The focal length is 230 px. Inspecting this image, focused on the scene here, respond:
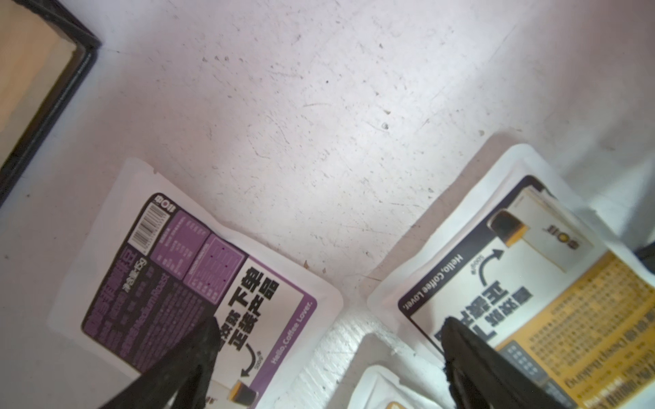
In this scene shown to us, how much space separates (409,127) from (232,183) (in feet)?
0.290

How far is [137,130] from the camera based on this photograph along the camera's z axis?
0.380 ft

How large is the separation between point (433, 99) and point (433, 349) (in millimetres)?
113

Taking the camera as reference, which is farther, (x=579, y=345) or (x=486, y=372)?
(x=579, y=345)

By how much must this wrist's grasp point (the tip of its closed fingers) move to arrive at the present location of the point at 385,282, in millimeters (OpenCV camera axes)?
(28, -13, 18)

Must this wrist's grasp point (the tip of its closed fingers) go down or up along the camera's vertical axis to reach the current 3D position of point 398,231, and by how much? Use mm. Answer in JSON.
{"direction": "up", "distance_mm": 37}

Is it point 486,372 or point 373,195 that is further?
point 373,195

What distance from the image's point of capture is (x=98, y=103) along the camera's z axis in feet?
0.383

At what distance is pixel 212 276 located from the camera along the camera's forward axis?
109 millimetres

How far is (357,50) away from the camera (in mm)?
104

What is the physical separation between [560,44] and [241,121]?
144mm

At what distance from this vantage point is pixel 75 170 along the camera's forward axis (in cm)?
12.0

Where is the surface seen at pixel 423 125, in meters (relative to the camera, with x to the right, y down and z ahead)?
(0.043, -0.032, 0.104)

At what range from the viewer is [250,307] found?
0.110m

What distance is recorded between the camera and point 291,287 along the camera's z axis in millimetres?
110

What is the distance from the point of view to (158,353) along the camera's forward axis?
4.53 inches

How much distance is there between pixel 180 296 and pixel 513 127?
0.171 metres

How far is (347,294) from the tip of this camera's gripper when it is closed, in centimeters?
2.3

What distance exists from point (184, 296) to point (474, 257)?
0.459 feet

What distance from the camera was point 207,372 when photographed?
0.286 ft

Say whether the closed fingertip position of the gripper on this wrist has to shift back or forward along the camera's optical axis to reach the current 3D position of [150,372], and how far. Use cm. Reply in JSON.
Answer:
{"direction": "back", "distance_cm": 3.0}

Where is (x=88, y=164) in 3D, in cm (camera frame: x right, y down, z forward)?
(-12.5, -1.8, 11.9)

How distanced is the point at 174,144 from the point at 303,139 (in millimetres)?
65

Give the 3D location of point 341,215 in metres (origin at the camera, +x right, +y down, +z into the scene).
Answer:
(0.007, 0.006, 0.111)
